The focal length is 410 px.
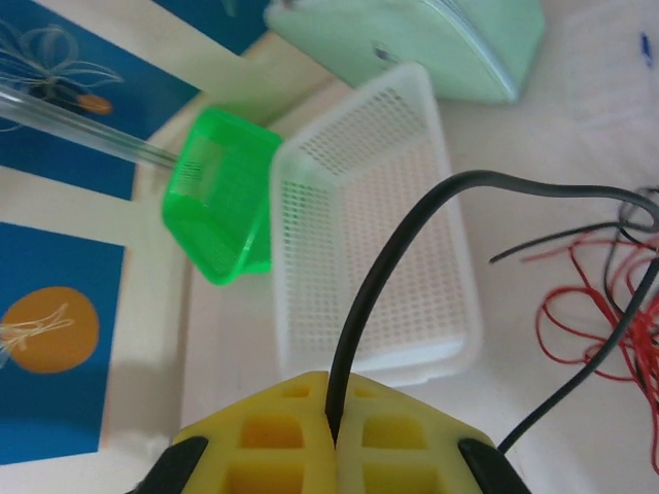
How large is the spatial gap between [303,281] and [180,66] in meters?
0.469

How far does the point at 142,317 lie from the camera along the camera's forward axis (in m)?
0.885

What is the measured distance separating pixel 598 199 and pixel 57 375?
89.1 centimetres

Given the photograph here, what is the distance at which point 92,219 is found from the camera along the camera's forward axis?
0.852 metres

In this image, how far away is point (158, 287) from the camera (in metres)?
0.926

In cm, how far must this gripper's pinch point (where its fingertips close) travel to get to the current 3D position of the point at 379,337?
44.4

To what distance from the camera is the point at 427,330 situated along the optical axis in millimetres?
479

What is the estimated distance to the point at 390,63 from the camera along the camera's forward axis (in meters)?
0.480

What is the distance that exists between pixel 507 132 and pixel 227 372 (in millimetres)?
607

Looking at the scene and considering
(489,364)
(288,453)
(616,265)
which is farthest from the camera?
(489,364)

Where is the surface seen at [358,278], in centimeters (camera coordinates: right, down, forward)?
(4.4, 4.4, 56.8)

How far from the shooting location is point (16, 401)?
0.694 metres

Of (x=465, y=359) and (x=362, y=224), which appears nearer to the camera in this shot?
(x=465, y=359)

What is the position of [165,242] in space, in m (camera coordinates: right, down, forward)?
(-0.387, -0.011, 0.963)

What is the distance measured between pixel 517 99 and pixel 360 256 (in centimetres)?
27.6

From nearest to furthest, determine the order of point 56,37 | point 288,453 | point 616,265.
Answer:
point 288,453 → point 616,265 → point 56,37

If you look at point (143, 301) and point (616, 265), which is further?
point (143, 301)

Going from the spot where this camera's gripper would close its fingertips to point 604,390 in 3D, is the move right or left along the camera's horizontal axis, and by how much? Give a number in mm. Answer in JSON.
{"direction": "right", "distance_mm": 245}

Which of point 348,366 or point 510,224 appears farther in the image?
point 510,224

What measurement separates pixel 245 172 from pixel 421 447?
817mm

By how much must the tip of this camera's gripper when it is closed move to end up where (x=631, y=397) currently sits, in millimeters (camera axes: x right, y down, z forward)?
(258, 95, 248)

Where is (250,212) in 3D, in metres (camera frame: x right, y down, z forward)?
(-0.151, -0.068, 0.797)

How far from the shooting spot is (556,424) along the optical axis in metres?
0.375

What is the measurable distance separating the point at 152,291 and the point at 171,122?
0.379m

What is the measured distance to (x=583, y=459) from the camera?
1.167ft

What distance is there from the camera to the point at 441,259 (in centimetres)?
48.6

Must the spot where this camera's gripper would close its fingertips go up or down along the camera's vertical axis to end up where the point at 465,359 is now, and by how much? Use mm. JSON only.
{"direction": "down", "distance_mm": 62}
